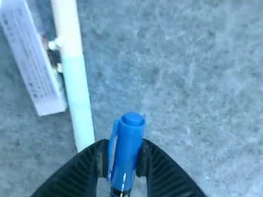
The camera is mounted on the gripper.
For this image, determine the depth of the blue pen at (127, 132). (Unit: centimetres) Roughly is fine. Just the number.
11
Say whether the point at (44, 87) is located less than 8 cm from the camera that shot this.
no
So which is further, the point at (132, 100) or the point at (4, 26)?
point at (132, 100)
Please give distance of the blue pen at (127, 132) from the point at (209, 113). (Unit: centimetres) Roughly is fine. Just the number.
6
